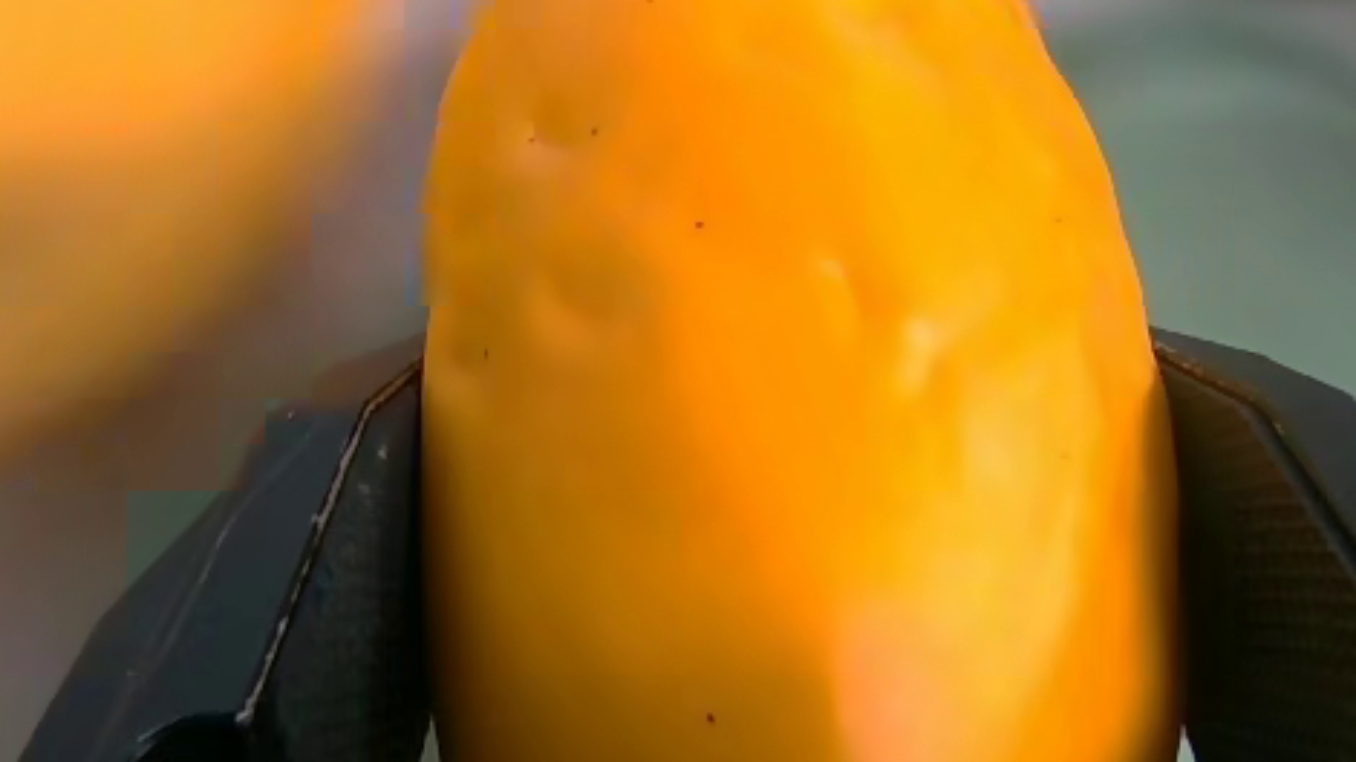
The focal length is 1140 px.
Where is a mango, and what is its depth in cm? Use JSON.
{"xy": [806, 665], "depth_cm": 6.3}
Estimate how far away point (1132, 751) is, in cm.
7.0
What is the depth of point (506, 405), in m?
0.074
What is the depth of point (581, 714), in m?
0.068
